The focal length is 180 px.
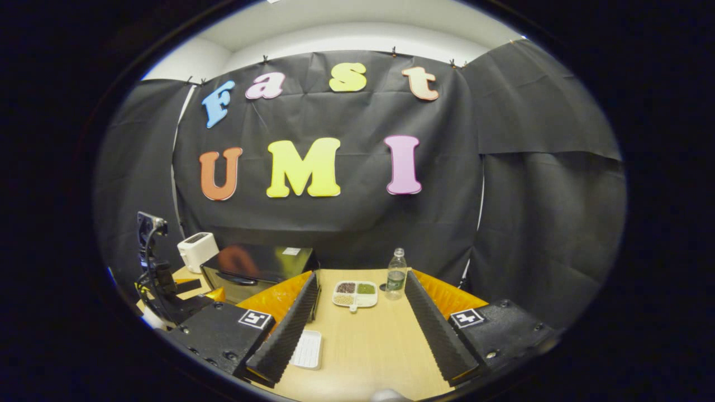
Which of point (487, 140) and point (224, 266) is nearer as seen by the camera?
point (224, 266)

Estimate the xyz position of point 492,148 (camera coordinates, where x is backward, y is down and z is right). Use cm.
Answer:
(-62.0, -30.0, 62.9)

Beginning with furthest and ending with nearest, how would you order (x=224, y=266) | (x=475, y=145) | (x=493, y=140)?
(x=475, y=145) → (x=493, y=140) → (x=224, y=266)

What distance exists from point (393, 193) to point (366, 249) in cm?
30.7

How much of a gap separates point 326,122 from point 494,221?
918 millimetres

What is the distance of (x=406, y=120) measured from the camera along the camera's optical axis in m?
0.71

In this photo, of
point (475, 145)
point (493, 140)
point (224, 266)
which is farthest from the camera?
point (475, 145)

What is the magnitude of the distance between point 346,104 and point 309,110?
0.17m

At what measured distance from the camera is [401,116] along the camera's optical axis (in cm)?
70.7

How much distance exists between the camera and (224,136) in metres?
0.65

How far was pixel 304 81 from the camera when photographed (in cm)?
65.2

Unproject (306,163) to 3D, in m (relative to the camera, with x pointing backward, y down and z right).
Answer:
(-0.720, -0.199, -0.220)

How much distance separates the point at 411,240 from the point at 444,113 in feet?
2.35

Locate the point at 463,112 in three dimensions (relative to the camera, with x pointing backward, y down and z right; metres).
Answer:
(-0.698, -0.549, 0.549)

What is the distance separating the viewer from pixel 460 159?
2.408 ft

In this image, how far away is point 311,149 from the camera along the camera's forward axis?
71.3cm

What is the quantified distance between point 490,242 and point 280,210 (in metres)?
0.99

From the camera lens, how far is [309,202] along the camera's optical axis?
73.9cm

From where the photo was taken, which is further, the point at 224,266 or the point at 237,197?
the point at 237,197

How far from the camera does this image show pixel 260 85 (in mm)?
623

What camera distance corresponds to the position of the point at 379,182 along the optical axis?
2.428 feet

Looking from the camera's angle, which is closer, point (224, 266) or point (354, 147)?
point (224, 266)

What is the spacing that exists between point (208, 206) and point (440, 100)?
1347 mm
